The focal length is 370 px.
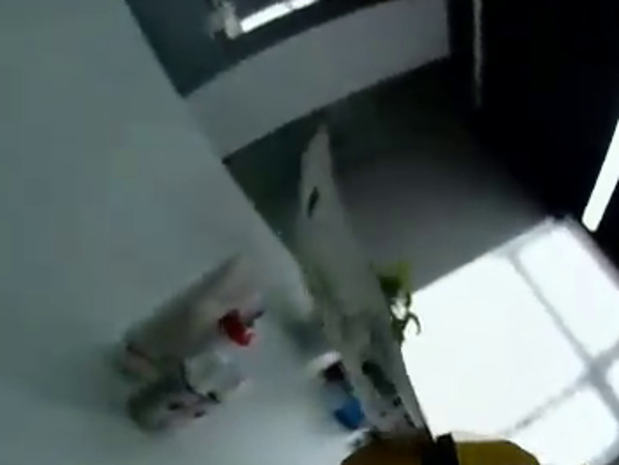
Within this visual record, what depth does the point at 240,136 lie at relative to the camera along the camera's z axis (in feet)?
9.606

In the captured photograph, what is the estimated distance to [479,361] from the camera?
6.928ft

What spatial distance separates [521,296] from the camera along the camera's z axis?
2219mm

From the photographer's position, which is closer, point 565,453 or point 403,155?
point 565,453

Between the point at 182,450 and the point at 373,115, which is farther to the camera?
the point at 373,115

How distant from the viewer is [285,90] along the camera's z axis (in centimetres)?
274.3

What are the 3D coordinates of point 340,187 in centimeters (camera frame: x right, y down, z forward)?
(24.9, -37.1, 310.2)

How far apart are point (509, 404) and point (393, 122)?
259.1 cm

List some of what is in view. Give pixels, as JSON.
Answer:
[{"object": "table", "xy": [21, 192]}, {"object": "thin white sheet", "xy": [342, 280]}]

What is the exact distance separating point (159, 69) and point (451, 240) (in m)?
2.283

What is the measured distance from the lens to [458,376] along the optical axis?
6.954 ft

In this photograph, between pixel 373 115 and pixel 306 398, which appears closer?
pixel 306 398

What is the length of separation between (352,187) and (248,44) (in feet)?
4.768

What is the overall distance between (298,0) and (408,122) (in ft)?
10.892

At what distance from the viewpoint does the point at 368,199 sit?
296.1 centimetres

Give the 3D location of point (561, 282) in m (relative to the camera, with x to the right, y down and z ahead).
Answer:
(1.743, 0.332, 2.158)

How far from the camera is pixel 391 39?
2604 millimetres

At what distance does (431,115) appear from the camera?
3.265m
